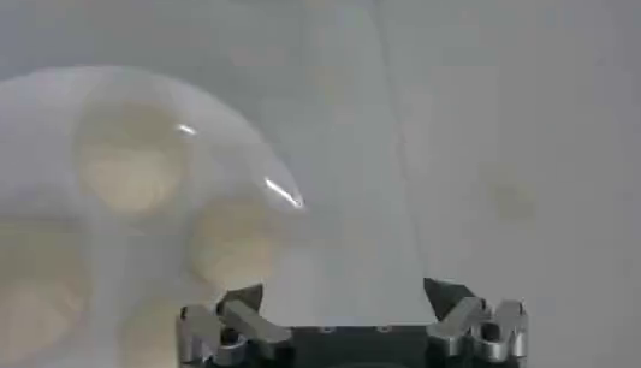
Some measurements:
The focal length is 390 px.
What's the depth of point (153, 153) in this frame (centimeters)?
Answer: Approximately 32.3 cm.
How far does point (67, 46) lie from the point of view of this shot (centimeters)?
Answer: About 30.8 cm from the camera.
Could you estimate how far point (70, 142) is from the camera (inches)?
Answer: Its depth is about 11.1 in.
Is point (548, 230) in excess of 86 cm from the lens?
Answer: No.
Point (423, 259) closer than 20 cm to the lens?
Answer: No.
